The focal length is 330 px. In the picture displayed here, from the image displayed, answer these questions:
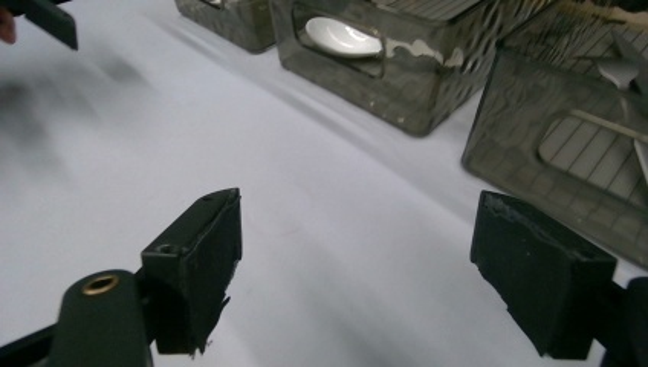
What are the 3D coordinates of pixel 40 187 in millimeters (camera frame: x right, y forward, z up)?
(-187, 217, -3)

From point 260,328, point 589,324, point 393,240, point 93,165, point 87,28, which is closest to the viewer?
point 589,324

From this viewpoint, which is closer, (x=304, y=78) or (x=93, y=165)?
(x=93, y=165)

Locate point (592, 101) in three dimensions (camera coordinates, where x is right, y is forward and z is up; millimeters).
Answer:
(106, 130, 32)

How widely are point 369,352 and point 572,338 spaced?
8.8 cm

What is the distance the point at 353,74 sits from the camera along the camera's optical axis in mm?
223

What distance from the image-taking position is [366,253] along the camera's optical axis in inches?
6.61

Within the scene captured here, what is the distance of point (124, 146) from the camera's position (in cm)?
23.7

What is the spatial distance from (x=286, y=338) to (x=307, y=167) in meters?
0.101

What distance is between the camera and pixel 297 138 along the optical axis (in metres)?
0.227

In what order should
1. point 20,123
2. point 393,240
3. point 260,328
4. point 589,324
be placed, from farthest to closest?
point 20,123 → point 393,240 → point 260,328 → point 589,324

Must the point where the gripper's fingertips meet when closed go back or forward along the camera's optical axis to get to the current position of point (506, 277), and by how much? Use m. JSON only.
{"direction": "back", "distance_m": 0.029}

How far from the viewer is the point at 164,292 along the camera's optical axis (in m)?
0.064

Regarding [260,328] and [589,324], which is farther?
[260,328]

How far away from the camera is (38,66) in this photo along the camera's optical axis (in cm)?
32.4

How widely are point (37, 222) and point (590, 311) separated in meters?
0.262

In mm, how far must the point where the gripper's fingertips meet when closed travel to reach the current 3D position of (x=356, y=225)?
69

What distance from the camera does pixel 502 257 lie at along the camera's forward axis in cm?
8.5

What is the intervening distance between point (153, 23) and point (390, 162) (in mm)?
325

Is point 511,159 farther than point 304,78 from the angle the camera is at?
No

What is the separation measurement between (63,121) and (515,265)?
32.0 cm

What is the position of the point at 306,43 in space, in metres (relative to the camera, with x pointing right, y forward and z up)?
(-0.013, 0.243, 0.103)

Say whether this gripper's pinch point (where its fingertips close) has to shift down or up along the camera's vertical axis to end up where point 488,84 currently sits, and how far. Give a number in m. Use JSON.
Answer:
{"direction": "up", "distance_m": 0.054}

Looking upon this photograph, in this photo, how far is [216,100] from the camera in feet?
0.865

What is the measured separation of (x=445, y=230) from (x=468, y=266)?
2.2cm

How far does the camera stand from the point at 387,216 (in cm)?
18.1

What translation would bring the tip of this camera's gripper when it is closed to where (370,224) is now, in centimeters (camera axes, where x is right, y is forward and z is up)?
(1.7, 6.7, -1.5)
